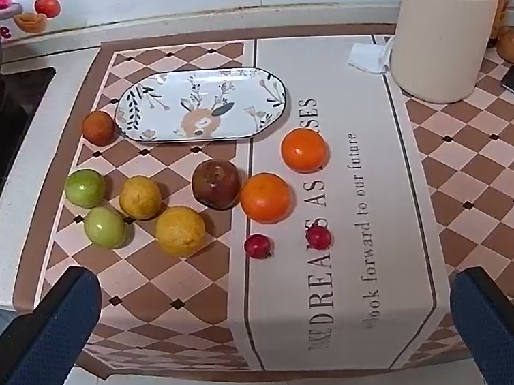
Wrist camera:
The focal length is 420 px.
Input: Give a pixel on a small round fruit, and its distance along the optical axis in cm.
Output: x=512, y=43, 68.9 cm
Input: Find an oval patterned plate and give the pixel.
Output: x=200, y=104
